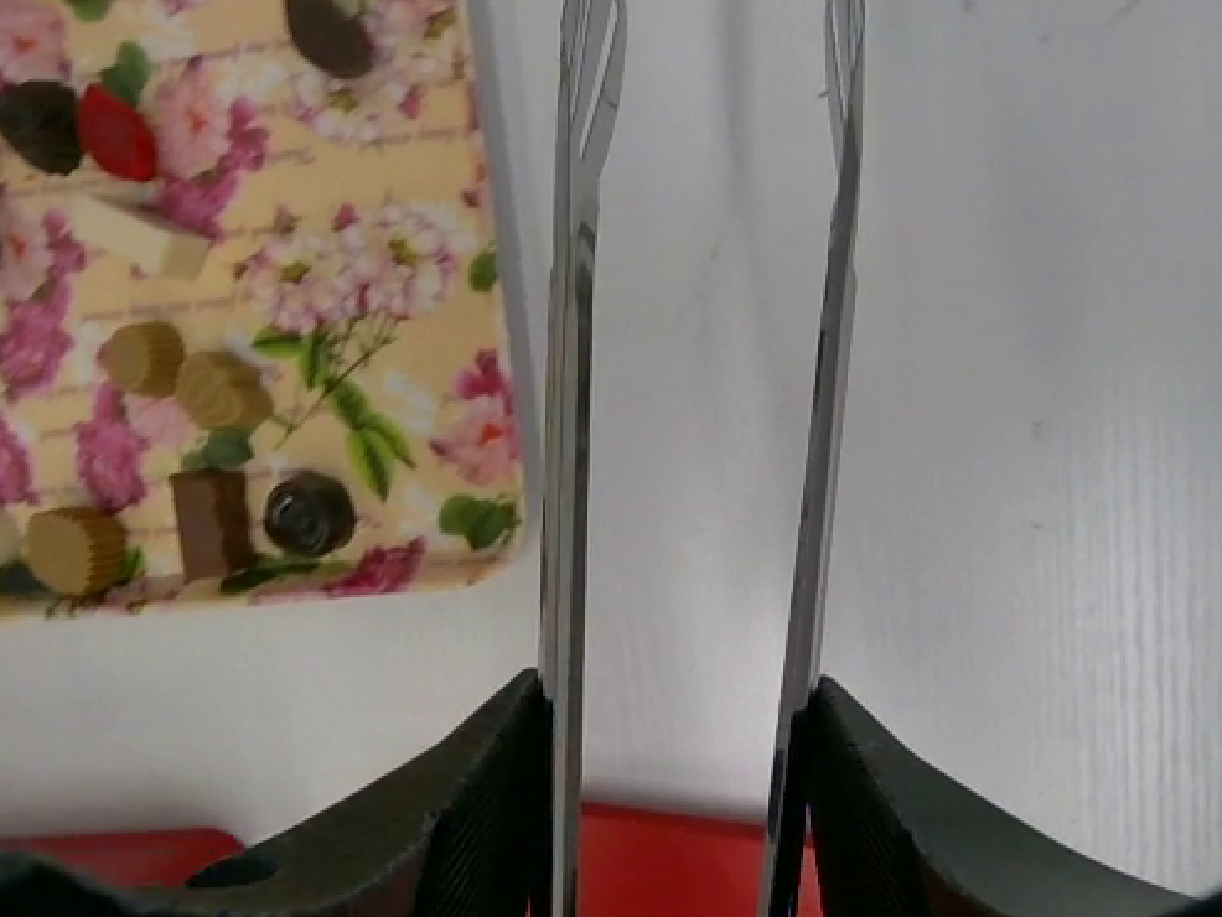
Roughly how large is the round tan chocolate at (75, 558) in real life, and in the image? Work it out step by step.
Physical size ≈ 3.0 cm
Endpoints: (75, 509), (75, 596)
Size in pixels = 596 - 509 = 87 px
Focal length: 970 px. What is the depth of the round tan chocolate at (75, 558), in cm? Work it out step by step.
Distance from the camera = focal length × physical size / size in pixels = 970 × 3.0 / 87 = 33.4 cm
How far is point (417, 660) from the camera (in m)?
0.331
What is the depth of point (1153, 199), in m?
0.267
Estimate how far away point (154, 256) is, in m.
0.302
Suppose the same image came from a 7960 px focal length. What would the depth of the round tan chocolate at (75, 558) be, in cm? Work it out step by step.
Distance from the camera = focal length × physical size / size in pixels = 7960 × 3.0 / 87 = 274.5 cm
